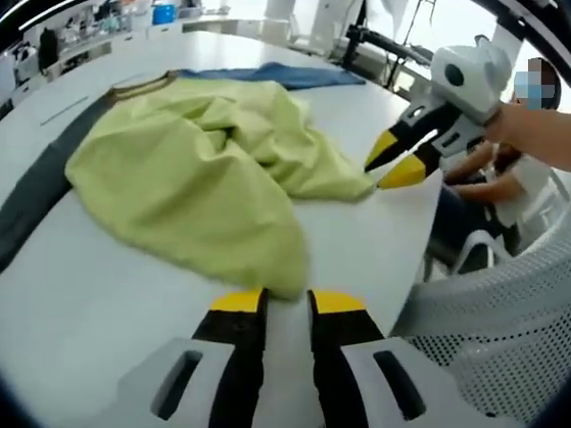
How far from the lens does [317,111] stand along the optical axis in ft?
0.921

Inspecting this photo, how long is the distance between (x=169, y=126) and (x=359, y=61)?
2.211 metres

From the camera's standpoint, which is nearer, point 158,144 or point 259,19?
point 158,144

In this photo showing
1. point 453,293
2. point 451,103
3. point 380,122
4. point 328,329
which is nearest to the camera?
point 328,329

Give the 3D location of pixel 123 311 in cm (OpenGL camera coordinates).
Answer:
(-10.0, -6.2, -9.6)

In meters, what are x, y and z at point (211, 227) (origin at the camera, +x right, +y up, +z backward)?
(-0.048, -0.009, -0.137)

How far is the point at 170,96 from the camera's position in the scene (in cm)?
24.6

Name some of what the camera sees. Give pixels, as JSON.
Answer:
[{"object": "table", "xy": [73, 295]}]

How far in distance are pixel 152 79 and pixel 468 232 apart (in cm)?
91.7

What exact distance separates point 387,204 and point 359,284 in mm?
89

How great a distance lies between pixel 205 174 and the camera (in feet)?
0.437

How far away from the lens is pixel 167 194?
0.134 meters

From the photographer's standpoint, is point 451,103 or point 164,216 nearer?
point 164,216

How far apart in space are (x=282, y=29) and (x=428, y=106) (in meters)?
3.319

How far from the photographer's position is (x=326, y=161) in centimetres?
20.6

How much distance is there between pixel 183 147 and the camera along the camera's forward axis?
0.471ft

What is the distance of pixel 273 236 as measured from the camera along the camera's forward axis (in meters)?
0.138

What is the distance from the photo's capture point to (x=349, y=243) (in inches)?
6.19
